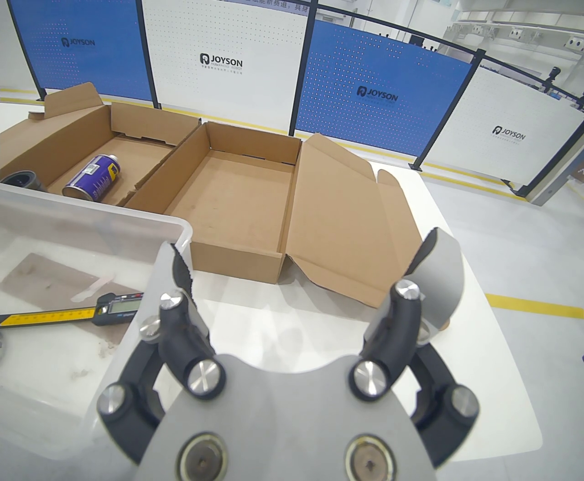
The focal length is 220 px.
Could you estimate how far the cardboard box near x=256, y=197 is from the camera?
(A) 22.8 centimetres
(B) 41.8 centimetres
(B)
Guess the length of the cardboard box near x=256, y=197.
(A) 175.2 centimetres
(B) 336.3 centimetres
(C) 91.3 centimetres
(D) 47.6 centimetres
(D)
